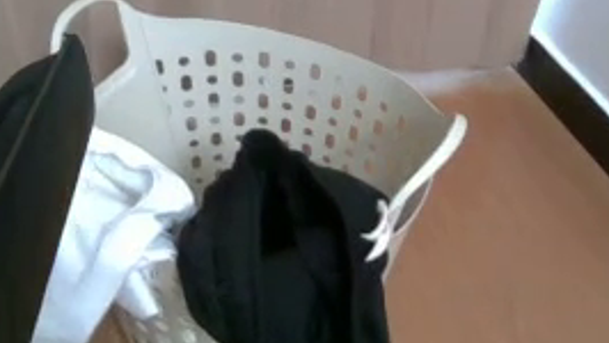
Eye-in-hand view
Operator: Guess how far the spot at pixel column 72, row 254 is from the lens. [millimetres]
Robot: 666
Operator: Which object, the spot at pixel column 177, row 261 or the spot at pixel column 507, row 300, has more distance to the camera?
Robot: spot at pixel column 507, row 300
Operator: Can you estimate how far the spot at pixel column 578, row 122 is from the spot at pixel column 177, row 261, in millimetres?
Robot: 889
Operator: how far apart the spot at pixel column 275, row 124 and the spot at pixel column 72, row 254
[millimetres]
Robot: 416
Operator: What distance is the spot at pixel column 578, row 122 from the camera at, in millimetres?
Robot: 1303
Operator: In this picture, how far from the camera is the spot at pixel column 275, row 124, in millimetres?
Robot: 1022
